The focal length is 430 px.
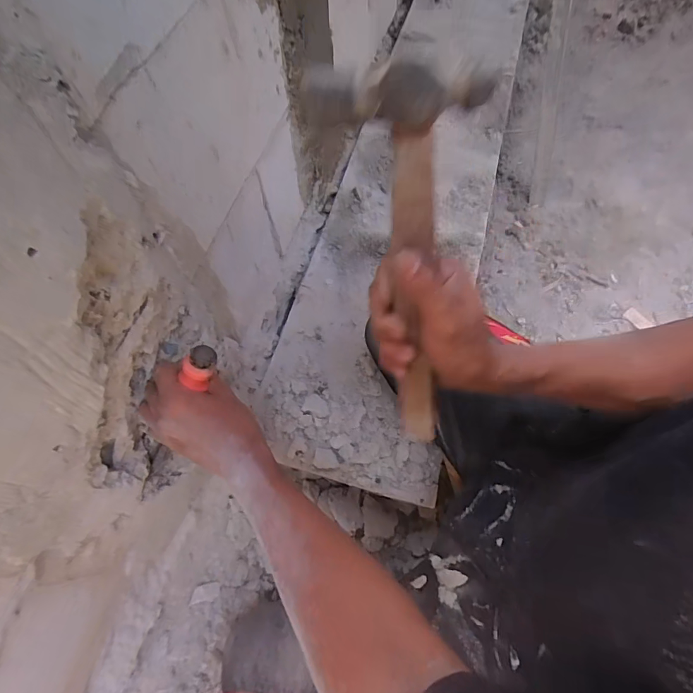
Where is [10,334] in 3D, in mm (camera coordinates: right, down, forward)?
(-220, -8, 283)

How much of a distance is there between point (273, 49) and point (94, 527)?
2.015 ft

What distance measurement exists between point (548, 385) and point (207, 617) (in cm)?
54.9

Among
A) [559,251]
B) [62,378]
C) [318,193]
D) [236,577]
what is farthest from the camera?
[559,251]

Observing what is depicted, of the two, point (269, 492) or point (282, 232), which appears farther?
point (282, 232)

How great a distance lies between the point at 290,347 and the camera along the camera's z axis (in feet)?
2.317

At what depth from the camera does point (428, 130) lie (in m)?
0.253

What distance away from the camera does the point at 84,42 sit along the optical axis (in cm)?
30.5

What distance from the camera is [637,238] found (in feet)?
3.027

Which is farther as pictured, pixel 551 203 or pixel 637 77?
pixel 637 77

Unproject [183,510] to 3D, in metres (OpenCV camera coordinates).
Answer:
(-0.222, 0.223, 0.587)

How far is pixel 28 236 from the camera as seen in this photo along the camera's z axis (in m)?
0.281

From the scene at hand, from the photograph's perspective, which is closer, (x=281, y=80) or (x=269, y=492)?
(x=269, y=492)

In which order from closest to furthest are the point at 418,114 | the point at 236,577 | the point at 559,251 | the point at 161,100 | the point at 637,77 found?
1. the point at 418,114
2. the point at 161,100
3. the point at 236,577
4. the point at 559,251
5. the point at 637,77

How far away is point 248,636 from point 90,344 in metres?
0.369

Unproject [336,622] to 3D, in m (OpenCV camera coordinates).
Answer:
(-0.007, 0.184, 0.287)

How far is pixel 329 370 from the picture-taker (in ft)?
2.250

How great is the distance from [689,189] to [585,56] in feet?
1.667

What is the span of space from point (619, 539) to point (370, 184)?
0.746 metres

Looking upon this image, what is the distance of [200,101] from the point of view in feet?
1.486

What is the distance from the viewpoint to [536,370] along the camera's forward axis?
1.094 feet

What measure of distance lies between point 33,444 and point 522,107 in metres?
1.383

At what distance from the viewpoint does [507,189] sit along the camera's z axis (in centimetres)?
101.5
